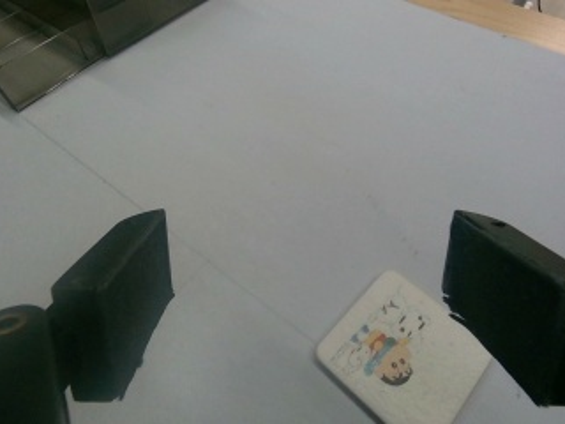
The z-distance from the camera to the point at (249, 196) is 22.0 cm.
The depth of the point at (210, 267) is 19.5 cm.
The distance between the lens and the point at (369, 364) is 16.4 cm.
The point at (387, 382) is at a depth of 16.0 cm.
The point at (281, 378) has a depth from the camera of 16.6 cm.
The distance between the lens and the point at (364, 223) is 21.1 cm.
